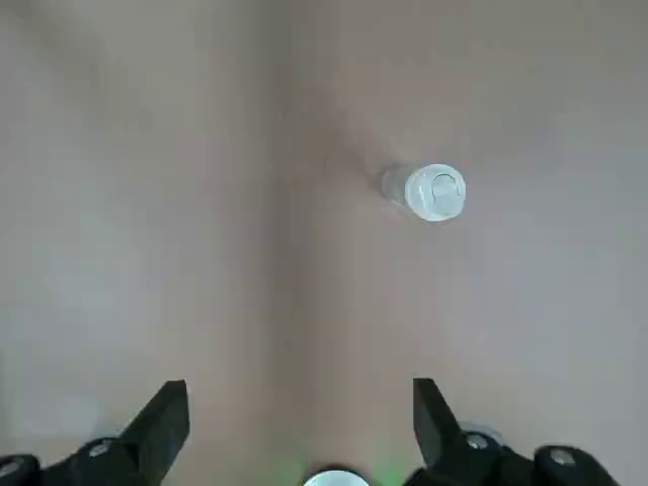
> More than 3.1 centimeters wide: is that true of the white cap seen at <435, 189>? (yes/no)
yes
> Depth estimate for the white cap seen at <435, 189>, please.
about 38.2 centimeters
